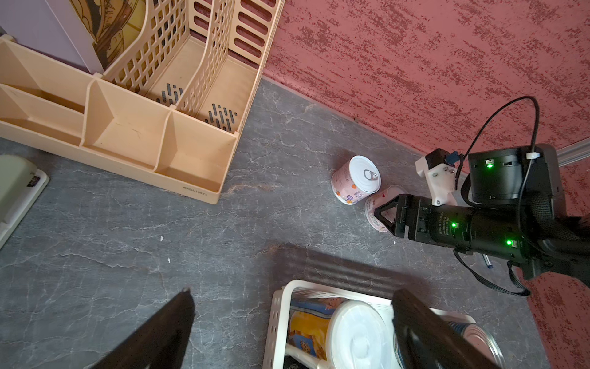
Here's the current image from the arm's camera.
**Question:** What's the depth to the pink can near 357,178 (inches)? Digits only.
**Answer:** 15.2

**Question:** width of the pink can near 357,178 (inches)? Digits only.
**Answer:** 3.8

